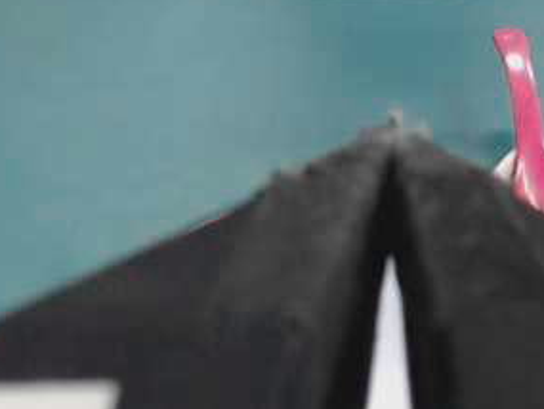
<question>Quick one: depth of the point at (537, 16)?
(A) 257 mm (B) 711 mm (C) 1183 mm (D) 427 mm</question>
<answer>(B) 711 mm</answer>
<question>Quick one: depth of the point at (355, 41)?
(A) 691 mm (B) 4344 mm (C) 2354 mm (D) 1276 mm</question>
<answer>(A) 691 mm</answer>
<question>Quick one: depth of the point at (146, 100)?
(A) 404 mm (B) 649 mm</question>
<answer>(B) 649 mm</answer>
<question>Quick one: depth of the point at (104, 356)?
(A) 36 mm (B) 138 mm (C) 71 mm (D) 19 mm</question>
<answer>(C) 71 mm</answer>
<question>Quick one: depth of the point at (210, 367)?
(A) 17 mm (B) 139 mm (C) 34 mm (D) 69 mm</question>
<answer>(D) 69 mm</answer>
